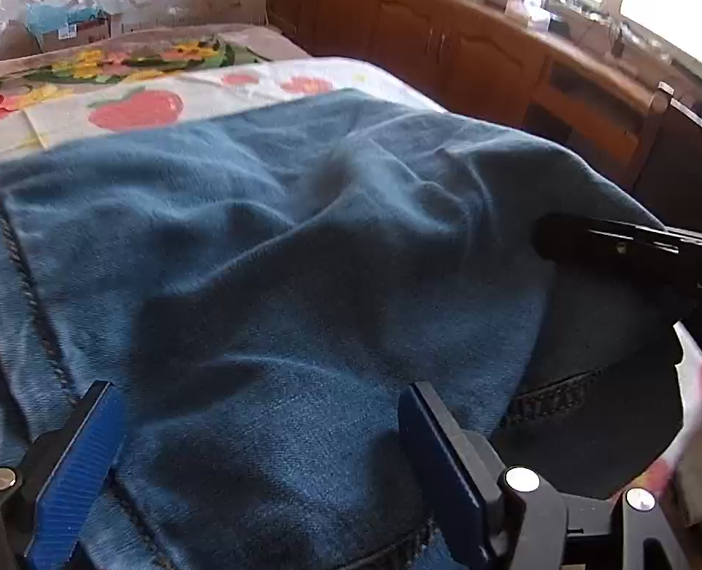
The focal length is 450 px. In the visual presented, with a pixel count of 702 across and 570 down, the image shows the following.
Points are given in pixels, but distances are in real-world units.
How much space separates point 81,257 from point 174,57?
46.83 inches

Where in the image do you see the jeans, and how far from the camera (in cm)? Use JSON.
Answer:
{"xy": [270, 254], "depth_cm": 12.5}

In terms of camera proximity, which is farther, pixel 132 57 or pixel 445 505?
pixel 132 57

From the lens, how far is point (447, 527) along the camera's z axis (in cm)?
7.9

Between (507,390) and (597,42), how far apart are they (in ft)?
5.135

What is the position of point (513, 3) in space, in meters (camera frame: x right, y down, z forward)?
(0.566, -0.875, 1.164)

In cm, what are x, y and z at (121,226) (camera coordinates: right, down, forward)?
(-6.9, -1.8, 12.2)

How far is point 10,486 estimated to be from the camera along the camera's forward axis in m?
0.056

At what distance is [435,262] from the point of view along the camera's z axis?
0.438ft

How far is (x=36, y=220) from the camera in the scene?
4.53 inches

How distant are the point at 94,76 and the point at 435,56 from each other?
1072mm

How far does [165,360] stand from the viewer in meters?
0.110

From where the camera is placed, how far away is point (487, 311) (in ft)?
0.438

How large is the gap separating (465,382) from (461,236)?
0.145 ft

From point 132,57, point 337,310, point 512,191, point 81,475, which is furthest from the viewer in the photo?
point 132,57

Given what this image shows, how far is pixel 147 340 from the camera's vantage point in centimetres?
11.2

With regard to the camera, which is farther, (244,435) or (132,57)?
(132,57)

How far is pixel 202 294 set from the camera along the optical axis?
0.119 metres
